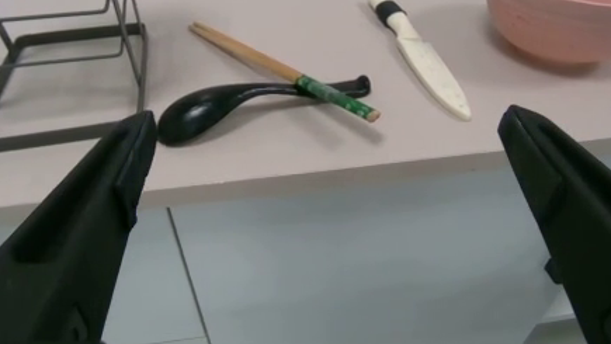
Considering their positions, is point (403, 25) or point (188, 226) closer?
point (188, 226)

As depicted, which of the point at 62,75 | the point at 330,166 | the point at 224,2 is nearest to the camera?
the point at 330,166

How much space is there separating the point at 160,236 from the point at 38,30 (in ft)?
0.861

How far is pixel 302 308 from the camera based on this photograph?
1.452 ft

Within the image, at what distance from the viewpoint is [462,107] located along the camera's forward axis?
1.111 ft

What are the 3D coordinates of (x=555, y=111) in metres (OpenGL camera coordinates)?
(0.186, 0.045, -0.343)

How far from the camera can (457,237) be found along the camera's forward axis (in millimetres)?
399

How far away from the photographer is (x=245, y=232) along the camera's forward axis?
0.348 meters

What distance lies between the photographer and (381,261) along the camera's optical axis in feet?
1.335

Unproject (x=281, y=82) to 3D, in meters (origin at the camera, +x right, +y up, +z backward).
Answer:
(-0.019, 0.072, -0.367)

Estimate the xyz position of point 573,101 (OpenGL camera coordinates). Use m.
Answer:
(0.205, 0.054, -0.353)

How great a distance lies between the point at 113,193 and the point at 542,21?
34.7 centimetres

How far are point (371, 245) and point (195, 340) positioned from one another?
8.14 inches

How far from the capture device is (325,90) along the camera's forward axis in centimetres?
32.1

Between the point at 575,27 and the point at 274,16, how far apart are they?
0.868ft

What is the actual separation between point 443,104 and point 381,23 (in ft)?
0.463

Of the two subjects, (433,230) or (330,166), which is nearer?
(330,166)

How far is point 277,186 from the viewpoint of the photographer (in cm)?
29.9

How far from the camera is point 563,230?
0.333 feet

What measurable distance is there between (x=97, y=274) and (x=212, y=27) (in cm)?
38.8

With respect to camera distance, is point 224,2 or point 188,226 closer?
point 188,226

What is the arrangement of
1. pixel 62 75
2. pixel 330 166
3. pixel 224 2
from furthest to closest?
1. pixel 224 2
2. pixel 62 75
3. pixel 330 166

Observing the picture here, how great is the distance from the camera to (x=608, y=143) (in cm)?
32.4
